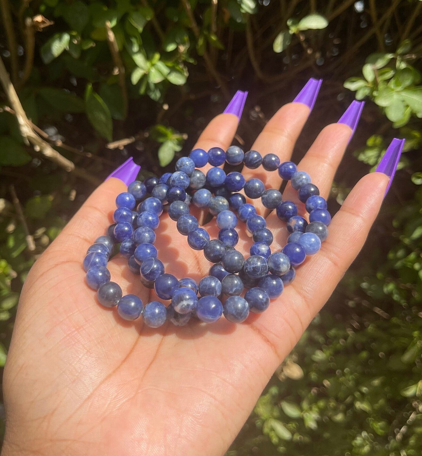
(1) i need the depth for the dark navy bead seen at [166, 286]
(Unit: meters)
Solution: Approximately 0.184m.
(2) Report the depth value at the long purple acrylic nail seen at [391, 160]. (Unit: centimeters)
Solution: Approximately 20.2cm.
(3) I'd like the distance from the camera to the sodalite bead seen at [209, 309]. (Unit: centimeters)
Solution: Approximately 17.7cm.
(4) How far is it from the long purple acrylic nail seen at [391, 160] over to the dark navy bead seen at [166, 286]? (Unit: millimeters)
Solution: Approximately 87mm.
